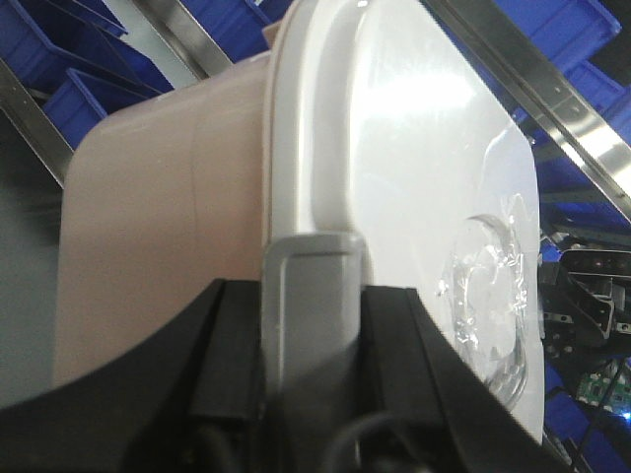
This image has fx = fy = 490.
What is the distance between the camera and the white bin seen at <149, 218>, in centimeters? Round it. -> 17cm
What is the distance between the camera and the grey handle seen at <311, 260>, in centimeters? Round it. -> 10cm
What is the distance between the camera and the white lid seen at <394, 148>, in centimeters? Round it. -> 16cm
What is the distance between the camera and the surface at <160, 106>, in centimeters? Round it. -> 18cm
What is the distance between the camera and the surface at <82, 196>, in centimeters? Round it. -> 19cm
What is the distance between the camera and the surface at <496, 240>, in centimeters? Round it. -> 23cm
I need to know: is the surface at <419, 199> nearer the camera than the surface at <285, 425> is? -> nope
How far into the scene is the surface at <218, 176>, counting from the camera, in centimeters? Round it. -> 15cm
